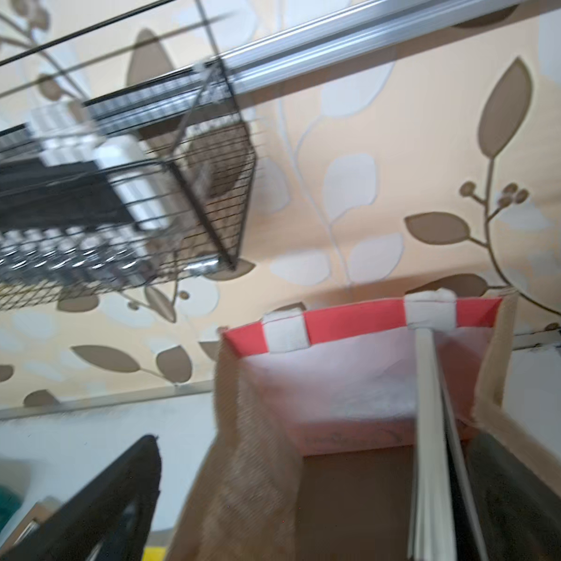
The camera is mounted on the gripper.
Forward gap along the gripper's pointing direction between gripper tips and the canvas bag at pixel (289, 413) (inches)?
7.7
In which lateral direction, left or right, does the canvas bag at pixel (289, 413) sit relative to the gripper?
left
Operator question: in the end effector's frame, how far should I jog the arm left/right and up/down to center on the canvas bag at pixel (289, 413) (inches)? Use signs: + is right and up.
[-0.9, -8.2]
